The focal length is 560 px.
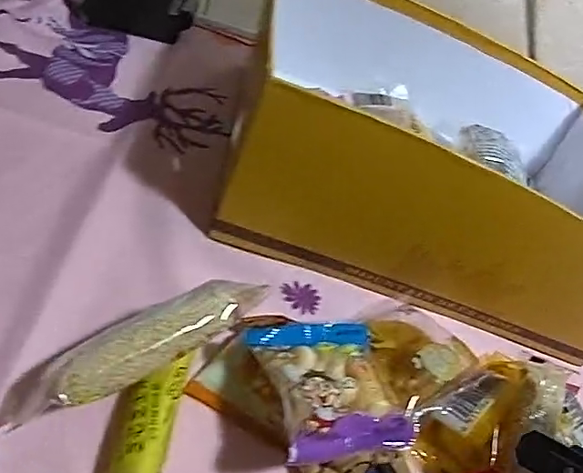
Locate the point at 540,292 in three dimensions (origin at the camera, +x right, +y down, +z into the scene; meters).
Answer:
(0.170, 0.031, 0.351)

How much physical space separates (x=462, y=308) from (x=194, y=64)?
0.300m

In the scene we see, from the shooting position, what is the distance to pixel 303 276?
35.4 cm

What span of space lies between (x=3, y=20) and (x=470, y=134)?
1.362ft

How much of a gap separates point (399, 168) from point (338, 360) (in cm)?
10.4

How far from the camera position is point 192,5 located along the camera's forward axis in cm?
48.2

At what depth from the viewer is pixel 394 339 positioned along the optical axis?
12.41 inches

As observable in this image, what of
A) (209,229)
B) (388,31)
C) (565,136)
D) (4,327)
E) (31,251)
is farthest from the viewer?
(565,136)

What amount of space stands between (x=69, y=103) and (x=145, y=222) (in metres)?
0.130

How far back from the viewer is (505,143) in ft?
1.553

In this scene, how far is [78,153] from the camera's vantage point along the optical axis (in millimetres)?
352

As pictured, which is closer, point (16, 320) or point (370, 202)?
point (16, 320)

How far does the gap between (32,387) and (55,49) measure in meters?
0.298

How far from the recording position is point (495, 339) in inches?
15.25

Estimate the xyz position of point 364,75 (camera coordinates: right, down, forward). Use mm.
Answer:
(72, -146, 498)

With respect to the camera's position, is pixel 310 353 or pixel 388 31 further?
pixel 388 31

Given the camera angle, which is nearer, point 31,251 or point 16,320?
point 16,320

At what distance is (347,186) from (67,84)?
0.772ft

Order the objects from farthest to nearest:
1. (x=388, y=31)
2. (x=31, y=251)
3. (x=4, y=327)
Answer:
(x=388, y=31), (x=31, y=251), (x=4, y=327)

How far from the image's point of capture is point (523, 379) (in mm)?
286

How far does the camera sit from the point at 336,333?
29.0 cm

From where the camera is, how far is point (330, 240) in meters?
0.337

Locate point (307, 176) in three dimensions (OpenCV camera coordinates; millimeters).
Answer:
(9, -32, 303)
